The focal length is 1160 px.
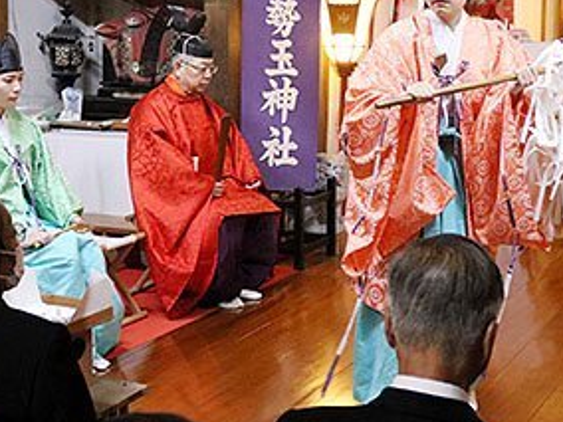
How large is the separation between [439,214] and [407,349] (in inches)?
96.6

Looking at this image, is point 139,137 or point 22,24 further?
point 22,24

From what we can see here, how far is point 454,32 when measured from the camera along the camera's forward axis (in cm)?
425

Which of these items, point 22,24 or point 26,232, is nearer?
point 26,232

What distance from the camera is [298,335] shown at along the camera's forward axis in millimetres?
5616

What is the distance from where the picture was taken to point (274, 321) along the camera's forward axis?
5.89 metres

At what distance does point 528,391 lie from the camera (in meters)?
4.67

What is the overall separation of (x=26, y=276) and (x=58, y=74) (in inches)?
144

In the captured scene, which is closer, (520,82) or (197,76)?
(520,82)

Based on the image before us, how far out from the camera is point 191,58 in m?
6.24

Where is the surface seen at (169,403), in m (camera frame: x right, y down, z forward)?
(-0.43, 0.75, 4.60)

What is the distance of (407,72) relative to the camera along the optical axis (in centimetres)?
422

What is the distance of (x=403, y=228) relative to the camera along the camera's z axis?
4.23 metres

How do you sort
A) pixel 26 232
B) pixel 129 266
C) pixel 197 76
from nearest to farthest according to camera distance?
pixel 26 232 → pixel 197 76 → pixel 129 266

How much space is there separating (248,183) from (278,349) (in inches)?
58.3

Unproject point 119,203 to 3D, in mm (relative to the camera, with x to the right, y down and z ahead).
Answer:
(-996, -50, 7313)

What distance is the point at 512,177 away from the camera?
4.22 m

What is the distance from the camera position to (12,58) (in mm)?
5052

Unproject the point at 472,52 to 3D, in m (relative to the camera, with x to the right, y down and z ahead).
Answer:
(0.70, -0.58, 4.21)

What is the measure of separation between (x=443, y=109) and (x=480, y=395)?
1.21 meters

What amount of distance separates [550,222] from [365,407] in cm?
256

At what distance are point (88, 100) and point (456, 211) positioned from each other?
4130 mm

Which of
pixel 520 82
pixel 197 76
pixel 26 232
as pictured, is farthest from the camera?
pixel 197 76
